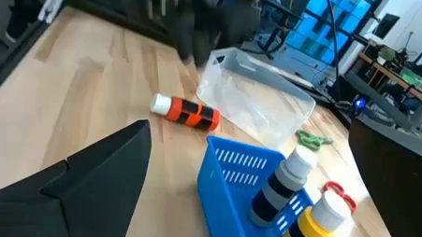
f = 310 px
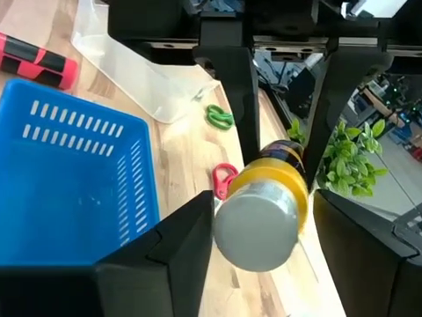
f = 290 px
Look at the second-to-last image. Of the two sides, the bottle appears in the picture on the right.
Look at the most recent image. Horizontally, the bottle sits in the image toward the left.
